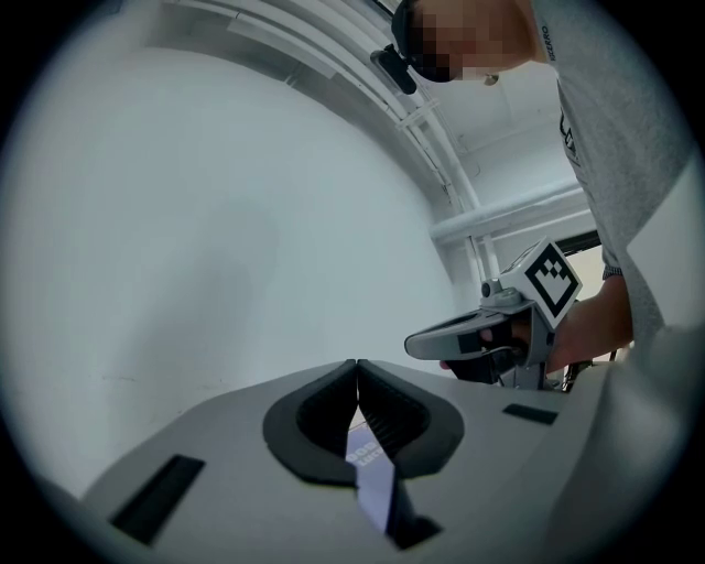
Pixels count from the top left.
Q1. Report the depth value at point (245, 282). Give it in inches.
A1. 14.4 inches.

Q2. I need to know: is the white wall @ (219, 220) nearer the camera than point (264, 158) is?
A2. Yes.

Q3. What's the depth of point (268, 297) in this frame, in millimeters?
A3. 397 millimeters.

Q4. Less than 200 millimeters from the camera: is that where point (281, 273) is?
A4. No.

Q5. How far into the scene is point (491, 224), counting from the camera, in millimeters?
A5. 1124 millimeters.

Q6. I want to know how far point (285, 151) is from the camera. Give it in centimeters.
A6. 54.0 centimeters.

